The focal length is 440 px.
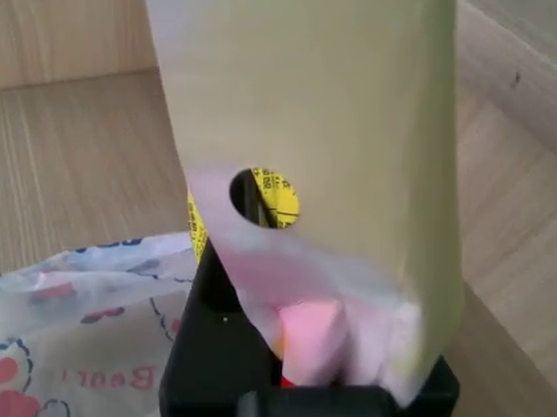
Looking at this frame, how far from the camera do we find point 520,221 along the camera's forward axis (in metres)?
0.330

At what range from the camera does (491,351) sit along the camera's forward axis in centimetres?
34.9

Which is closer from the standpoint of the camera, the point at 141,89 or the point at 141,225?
the point at 141,225

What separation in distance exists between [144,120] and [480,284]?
1.131 ft

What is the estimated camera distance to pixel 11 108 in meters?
0.406

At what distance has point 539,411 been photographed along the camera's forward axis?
32.9cm

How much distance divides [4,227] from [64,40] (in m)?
0.212

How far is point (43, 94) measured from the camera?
426 mm

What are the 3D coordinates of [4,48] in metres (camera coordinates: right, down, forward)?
(-0.271, -0.159, 0.400)

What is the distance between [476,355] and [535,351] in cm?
4.3

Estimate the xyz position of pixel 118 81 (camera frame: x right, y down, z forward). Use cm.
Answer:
(-17.7, -14.0, 46.2)

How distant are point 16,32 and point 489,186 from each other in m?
0.445

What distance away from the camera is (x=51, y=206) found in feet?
1.131

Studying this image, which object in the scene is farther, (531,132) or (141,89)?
(141,89)

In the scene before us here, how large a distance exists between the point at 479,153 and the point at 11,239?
1.207 feet

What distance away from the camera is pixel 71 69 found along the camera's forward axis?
446 mm

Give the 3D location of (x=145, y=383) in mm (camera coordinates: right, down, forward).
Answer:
(-81, 107, 258)

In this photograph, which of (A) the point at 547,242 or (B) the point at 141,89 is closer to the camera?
(A) the point at 547,242

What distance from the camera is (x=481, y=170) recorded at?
13.66 inches

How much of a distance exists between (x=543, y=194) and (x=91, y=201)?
1.121 ft

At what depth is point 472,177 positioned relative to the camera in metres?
0.356
